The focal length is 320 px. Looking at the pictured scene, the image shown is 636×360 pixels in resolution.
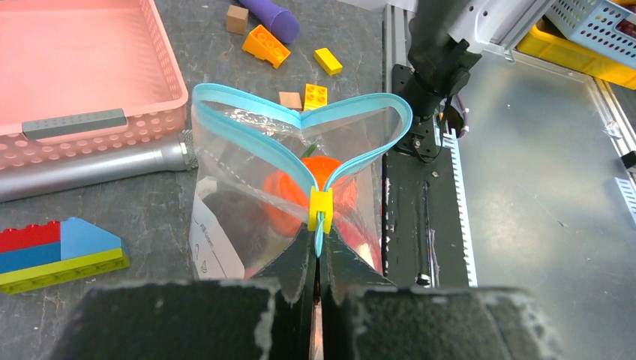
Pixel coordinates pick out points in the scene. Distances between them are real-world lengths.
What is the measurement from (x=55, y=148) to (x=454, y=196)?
492 millimetres

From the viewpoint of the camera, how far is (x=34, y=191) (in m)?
0.32

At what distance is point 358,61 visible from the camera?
587 mm

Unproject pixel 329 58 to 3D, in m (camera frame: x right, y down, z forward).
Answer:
(0.011, -0.207, 0.550)

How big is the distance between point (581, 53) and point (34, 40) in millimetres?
1039

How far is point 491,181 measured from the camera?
51.9cm

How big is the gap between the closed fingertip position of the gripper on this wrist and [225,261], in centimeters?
7.1

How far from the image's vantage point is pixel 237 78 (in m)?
0.49

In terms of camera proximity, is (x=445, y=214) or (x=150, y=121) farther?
(x=445, y=214)

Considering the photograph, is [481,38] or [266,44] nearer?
[481,38]

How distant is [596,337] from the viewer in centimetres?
42.4

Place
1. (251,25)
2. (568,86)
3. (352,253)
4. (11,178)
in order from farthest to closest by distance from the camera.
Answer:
(568,86) → (251,25) → (11,178) → (352,253)

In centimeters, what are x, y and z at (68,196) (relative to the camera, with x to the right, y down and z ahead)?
(-27.2, 1.7, 34.4)

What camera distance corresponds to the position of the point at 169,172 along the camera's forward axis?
38.7 centimetres

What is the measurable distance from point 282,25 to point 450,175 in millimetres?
360

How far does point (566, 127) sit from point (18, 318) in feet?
2.89

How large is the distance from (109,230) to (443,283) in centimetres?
38.8

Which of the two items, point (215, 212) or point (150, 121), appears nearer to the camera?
point (215, 212)

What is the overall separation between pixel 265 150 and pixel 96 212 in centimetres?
29.1

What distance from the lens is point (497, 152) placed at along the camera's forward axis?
55.8 centimetres

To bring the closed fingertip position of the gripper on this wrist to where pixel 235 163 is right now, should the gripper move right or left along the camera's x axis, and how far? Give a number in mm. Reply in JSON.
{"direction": "left", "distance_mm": 44}

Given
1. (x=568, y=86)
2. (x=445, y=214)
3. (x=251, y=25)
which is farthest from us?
(x=568, y=86)

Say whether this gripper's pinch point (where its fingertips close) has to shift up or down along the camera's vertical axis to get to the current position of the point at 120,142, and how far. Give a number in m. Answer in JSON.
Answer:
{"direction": "up", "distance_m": 0.061}

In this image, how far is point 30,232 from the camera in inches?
11.42

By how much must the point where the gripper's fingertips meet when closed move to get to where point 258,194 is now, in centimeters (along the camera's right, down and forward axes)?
(-3.1, -1.2, 1.4)

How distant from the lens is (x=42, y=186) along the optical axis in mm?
323

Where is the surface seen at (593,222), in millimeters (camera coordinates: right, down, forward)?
(450, 69, 534)
